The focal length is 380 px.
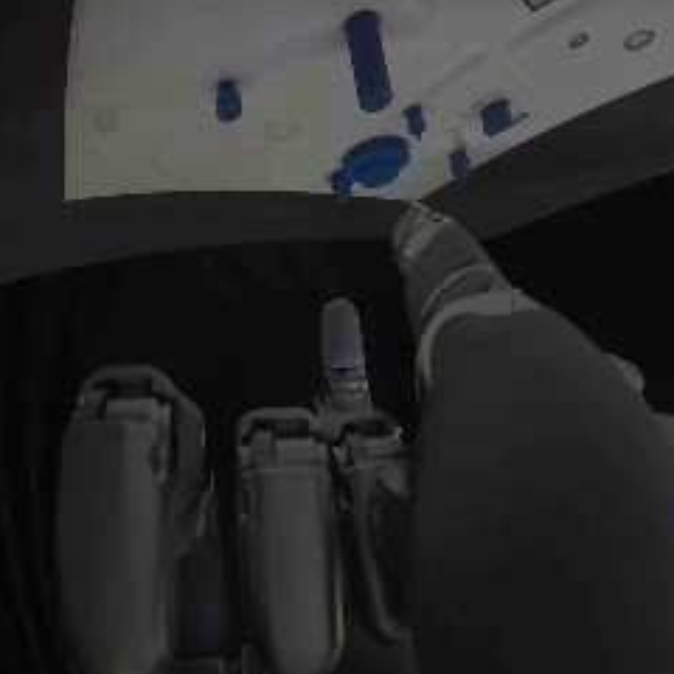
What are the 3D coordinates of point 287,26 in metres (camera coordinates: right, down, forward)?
(-0.029, -0.116, 0.160)

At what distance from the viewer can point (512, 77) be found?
0.768 ft

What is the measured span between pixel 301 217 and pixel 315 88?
248 millimetres

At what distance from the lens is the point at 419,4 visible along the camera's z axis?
158 mm

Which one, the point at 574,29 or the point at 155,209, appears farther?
the point at 155,209

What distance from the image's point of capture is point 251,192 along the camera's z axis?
356mm

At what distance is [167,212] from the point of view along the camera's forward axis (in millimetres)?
341

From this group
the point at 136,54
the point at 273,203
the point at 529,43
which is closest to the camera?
the point at 136,54

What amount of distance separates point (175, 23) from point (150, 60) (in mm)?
23

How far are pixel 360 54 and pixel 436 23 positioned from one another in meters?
0.06

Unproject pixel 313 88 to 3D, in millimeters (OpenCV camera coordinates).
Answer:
(-19, -122, 219)

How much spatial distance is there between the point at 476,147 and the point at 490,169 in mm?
91

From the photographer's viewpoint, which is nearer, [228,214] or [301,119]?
[301,119]

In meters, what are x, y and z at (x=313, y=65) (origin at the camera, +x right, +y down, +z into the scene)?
(-0.018, -0.120, 0.195)

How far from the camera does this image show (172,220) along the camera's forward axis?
14.22 inches

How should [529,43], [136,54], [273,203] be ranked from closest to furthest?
[136,54] → [529,43] → [273,203]

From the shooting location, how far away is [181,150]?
25.1cm

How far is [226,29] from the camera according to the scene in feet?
0.50

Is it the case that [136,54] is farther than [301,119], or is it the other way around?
[301,119]

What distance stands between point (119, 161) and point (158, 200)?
0.08 metres

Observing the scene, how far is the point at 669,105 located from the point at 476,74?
0.26 m

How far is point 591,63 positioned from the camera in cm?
20.9

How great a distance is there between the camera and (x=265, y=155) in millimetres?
294
